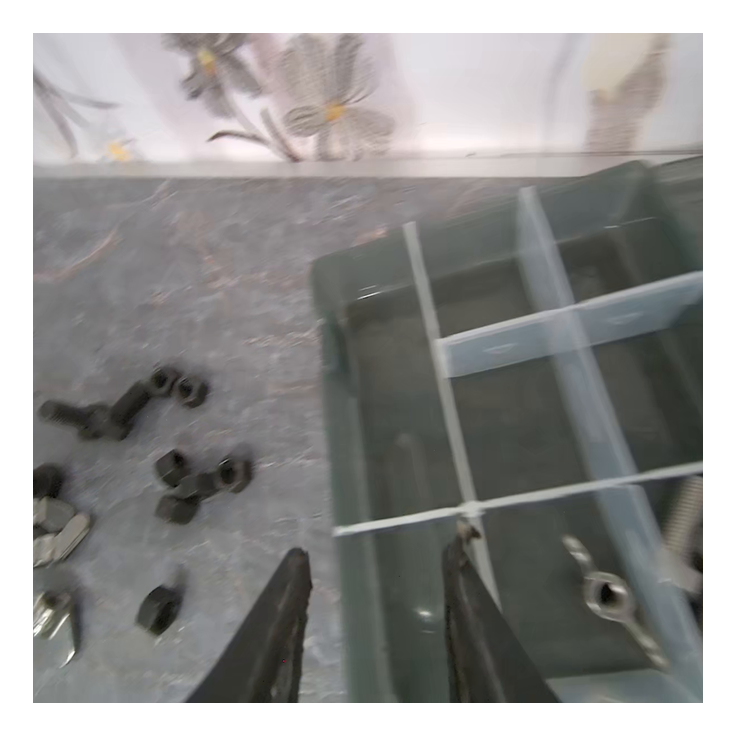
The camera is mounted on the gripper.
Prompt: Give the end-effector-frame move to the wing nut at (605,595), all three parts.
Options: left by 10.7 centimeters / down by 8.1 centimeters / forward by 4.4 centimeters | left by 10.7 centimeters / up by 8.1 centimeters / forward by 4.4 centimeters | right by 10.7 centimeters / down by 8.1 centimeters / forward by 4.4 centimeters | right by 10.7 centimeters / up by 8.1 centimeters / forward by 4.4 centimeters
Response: right by 10.7 centimeters / down by 8.1 centimeters / forward by 4.4 centimeters

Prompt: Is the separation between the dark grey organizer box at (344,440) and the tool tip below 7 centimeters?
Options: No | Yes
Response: No

